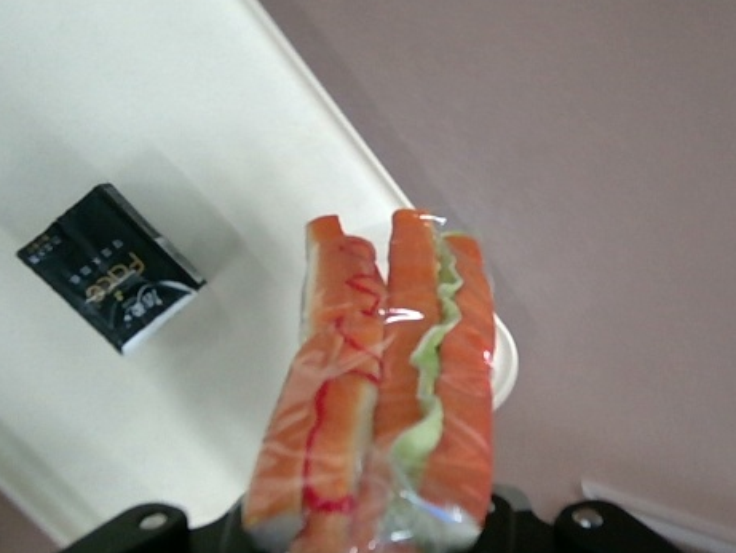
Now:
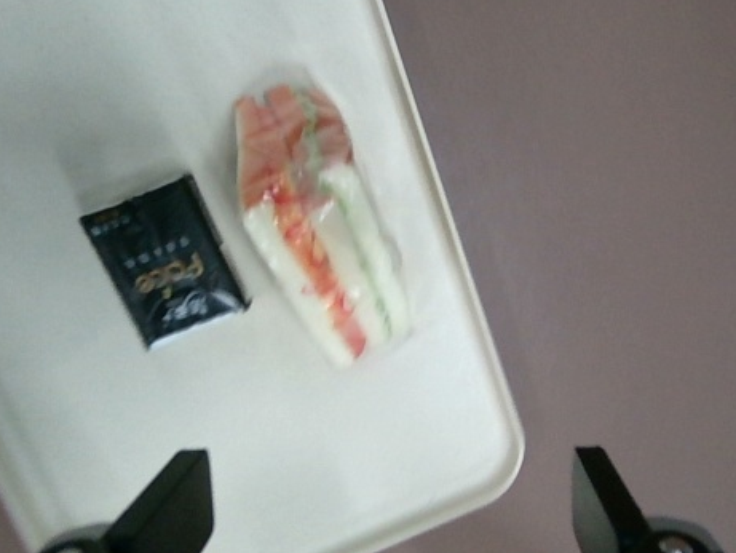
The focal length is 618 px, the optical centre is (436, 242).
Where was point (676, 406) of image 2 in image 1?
[655, 260]
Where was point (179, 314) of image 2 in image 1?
[137, 311]
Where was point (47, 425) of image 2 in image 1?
[63, 454]
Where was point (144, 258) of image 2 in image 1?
[86, 270]
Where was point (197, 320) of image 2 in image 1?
[158, 312]
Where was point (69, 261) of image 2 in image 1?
[29, 298]
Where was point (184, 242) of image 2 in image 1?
[117, 244]
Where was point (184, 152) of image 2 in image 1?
[98, 166]
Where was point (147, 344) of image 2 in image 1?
[119, 348]
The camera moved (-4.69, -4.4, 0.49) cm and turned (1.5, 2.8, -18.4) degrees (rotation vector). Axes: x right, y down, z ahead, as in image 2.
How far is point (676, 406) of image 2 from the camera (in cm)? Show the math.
Match in image 1: (655, 260)
Lens distortion: small
With the camera's turn undone = (655, 260) rotated by (-1.5, -2.8, 18.4) degrees = (603, 338)
Parallax in x = 603 − 676 = -73 px
Pixels from centre = 603 − 436 = 167 px
Depth = (focal length × move right − pixels from centre × move ahead) / parallax = (618 × (-4.69) − 167 × 0.49) / (-73) = (-2898.42 − 81.83) / (-73) = -2980.25 / (-73) = 40.8 cm
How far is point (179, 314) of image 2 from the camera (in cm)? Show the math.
Match in image 1: (137, 311)
Lens distortion: small
With the camera's turn undone = (137, 311) rotated by (-1.5, -2.8, 18.4) degrees = (89, 224)
Parallax in x = 89 − 179 = -90 px
Pixels from centre = 89 − 436 = -347 px
Depth = (focal length × move right − pixels from centre × move ahead) / parallax = (618 × (-4.69) − (-347) × 0.49) / (-90) = (-2898.42 − (-170.03)) / (-90) = -2728.39 / (-90) = 30.3 cm
